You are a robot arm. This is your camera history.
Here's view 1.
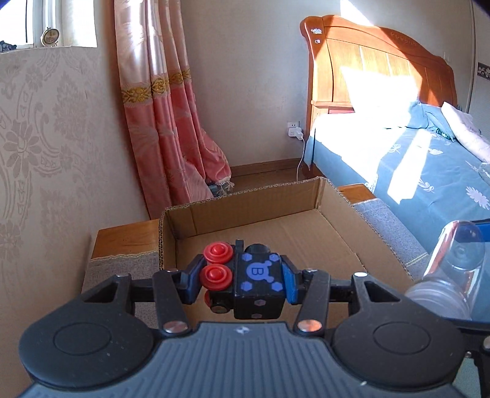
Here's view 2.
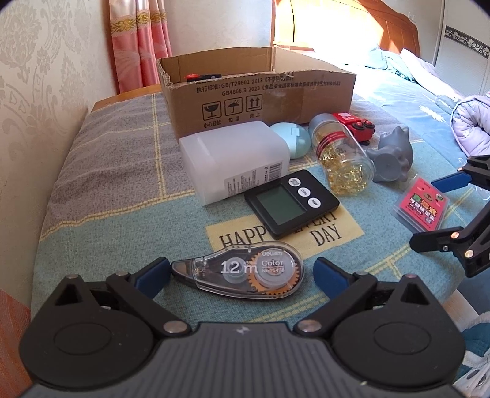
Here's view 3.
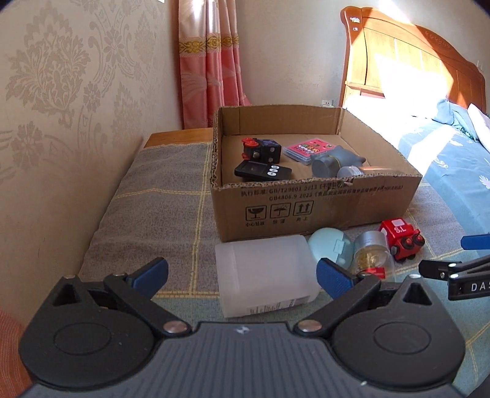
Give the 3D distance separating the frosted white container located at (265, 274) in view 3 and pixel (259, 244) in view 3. roughly 3.1 cm
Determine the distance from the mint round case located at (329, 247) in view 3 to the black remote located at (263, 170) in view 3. roughly 12.5 cm
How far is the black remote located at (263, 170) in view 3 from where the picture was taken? roughly 28.4 cm
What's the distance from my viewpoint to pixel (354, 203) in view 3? roughly 22.6 cm
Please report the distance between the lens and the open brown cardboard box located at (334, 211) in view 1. roughly 33.2 cm
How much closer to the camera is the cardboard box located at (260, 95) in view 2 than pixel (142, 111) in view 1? 39.9 cm
